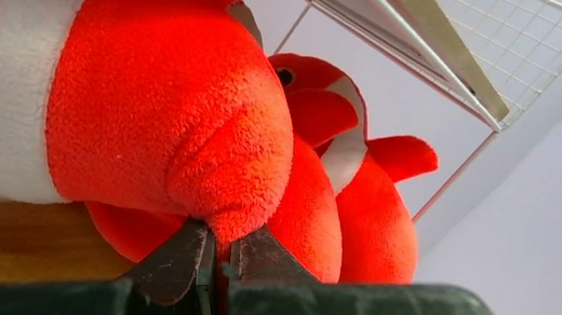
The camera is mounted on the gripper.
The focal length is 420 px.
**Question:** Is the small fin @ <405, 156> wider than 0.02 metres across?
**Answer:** yes

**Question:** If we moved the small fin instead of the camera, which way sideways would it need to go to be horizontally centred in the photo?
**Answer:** left

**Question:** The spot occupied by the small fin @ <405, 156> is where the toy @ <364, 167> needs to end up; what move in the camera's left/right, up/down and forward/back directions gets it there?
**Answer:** right: 0.029 metres; up: 0.007 metres; forward: 0.008 metres

